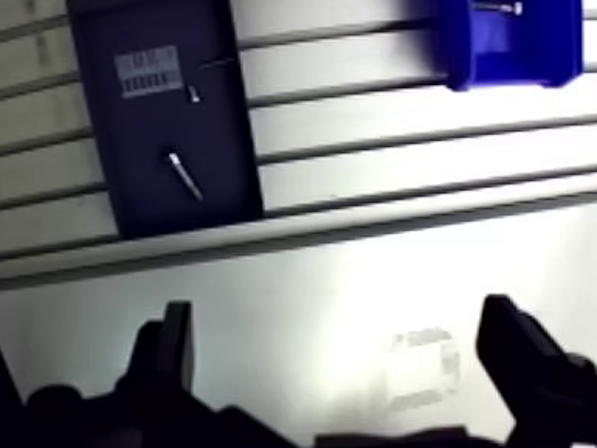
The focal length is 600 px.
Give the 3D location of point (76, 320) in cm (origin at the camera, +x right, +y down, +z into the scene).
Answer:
(-20.9, 9.1, 53.2)

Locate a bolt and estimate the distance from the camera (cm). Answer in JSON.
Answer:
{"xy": [183, 177], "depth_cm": 48.9}

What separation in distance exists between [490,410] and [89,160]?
496mm

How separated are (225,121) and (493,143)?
241mm

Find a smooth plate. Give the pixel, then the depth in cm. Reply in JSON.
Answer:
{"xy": [355, 281], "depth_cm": 54.6}

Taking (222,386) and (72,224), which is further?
(222,386)

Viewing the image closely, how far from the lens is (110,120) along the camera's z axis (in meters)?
0.473

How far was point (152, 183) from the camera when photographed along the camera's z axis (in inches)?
19.59

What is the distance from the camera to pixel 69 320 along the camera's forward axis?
53.1 cm

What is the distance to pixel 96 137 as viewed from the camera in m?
0.454

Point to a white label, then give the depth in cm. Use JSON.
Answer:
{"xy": [148, 70], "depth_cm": 46.2}

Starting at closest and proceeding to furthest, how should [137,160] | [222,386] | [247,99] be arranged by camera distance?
[247,99] < [137,160] < [222,386]

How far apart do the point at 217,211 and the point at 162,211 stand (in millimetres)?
49

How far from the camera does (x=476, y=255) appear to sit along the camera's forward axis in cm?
54.8

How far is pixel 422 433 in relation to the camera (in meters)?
0.623

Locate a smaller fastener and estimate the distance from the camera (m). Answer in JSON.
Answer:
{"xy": [194, 92], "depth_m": 0.470}

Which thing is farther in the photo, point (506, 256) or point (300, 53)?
point (506, 256)

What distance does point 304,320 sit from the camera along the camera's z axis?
0.555 meters

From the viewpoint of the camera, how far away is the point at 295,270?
53.6cm

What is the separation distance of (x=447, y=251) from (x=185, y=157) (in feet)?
0.828

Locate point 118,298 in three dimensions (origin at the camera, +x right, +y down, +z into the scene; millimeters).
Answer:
(-165, 68, 528)

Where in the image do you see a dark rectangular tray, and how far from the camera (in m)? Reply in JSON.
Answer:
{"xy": [118, 165], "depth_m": 0.489}

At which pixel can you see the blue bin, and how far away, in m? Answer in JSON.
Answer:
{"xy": [465, 44], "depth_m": 0.421}
